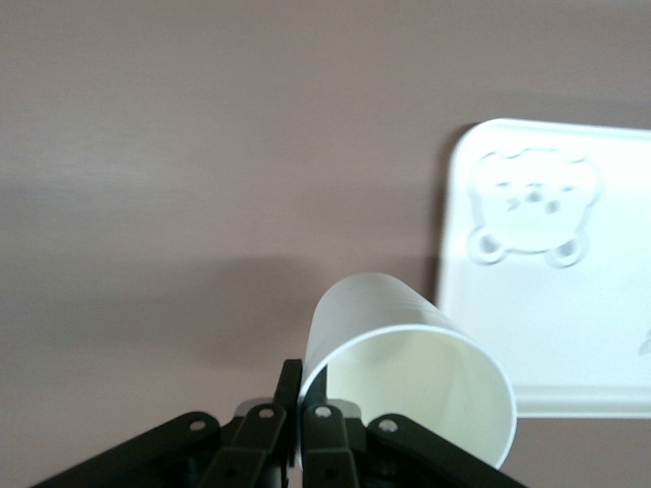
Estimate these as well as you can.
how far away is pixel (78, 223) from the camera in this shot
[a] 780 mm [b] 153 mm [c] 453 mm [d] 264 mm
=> [d]
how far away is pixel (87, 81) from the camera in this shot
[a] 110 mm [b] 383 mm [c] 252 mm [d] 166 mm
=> [c]
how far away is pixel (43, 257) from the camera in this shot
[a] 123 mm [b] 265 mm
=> [b]
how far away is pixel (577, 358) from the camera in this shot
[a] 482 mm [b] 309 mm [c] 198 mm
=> [b]
